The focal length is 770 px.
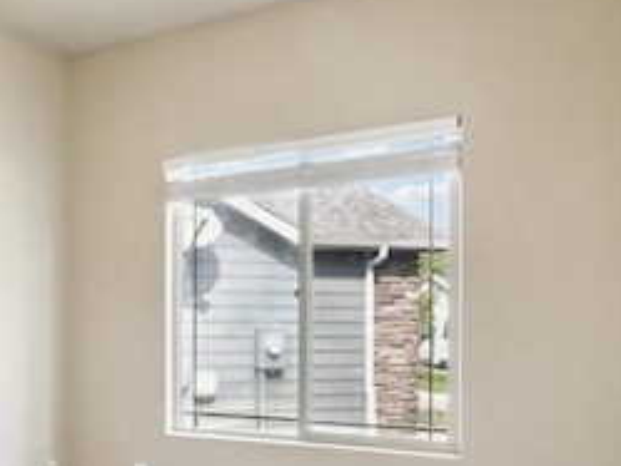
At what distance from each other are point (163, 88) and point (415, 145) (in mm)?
1419

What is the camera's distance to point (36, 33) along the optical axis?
4.13 m

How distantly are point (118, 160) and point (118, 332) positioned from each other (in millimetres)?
980

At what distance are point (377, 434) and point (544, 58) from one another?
5.89ft

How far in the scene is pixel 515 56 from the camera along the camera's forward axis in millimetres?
3641

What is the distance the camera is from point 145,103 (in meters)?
4.32

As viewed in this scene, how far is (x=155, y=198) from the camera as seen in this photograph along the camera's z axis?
425 cm

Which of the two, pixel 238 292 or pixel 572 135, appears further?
pixel 238 292

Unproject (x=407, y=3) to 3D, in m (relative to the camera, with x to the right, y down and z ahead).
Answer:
(0.40, -1.02, 3.83)

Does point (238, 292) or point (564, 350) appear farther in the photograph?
point (238, 292)

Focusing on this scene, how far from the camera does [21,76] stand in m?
4.11

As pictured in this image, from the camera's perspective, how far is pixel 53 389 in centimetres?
415

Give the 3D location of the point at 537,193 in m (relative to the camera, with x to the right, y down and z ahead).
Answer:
(0.91, -0.14, 3.54)

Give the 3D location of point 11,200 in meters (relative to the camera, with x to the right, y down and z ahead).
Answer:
(-1.59, -0.18, 3.94)

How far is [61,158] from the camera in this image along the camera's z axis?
4392mm

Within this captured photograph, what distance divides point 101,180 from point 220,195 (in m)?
0.75

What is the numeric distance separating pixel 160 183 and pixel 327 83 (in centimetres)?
104

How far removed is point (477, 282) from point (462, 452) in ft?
2.46

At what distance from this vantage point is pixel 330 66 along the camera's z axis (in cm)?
395

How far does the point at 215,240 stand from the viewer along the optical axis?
427cm

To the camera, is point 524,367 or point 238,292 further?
point 238,292
